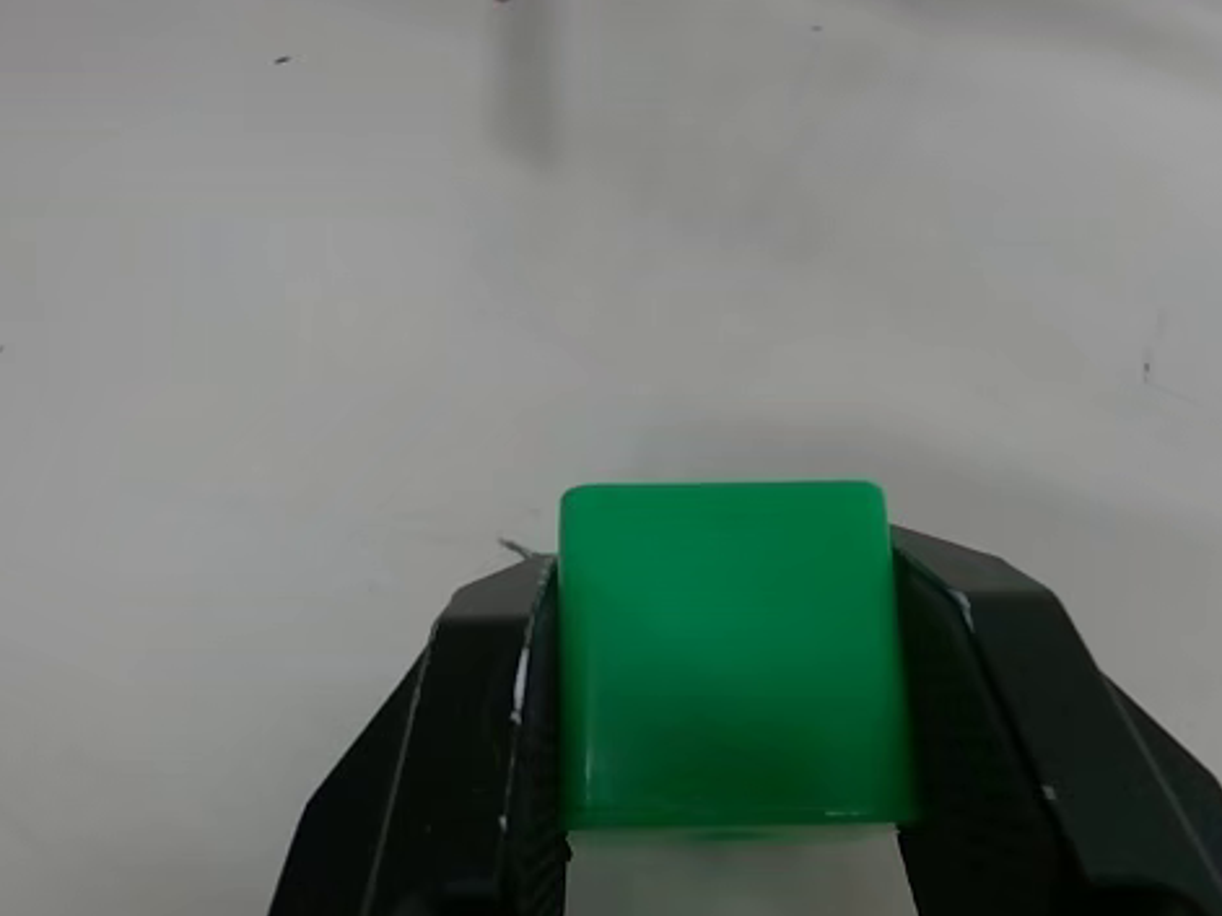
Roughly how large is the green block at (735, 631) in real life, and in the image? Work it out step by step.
Physical size ~ 2.8 cm
Endpoints: (732, 483), (739, 828)
Size in pixels = sqrt((739 - 732)**2 + (828 - 483)**2) = 345 px
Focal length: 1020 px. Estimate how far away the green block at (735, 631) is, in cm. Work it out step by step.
Depth = focal length * physical size / size in pixels = 1020 * 2.8 / 345 = 8.3 cm
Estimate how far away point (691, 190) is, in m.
0.134
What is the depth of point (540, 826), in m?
0.068
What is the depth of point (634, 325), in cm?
12.5
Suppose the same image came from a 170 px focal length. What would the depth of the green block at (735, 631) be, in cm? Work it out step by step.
Depth = focal length * physical size / size in pixels = 170 * 2.8 / 345 = 1.4 cm
